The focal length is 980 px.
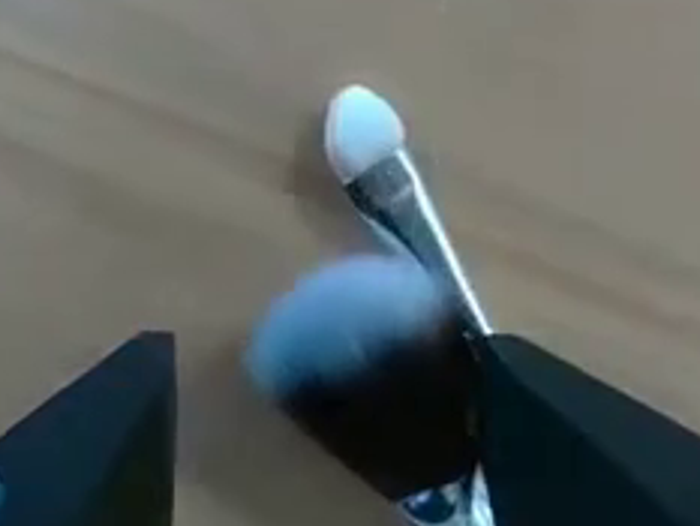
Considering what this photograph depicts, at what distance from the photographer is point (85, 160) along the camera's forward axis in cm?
8.4

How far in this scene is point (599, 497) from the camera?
0.080 m

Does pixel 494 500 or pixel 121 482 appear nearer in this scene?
pixel 121 482

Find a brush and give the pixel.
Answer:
(374, 344)

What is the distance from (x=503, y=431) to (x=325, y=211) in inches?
1.08

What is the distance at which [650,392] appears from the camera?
0.317 feet

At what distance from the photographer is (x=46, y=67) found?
0.268 feet

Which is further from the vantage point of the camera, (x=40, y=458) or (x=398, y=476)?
(x=398, y=476)

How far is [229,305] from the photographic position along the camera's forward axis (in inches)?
3.52

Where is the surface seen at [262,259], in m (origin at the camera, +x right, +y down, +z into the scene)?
(-0.008, 0.000, 0.089)

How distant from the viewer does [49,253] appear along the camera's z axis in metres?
0.086

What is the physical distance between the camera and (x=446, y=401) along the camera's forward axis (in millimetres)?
92

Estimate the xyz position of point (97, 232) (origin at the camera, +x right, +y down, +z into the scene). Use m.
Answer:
(-0.023, -0.003, 0.086)

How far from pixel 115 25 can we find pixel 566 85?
0.040m

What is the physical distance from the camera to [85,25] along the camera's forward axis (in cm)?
8.1

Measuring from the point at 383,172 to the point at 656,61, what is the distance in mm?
26
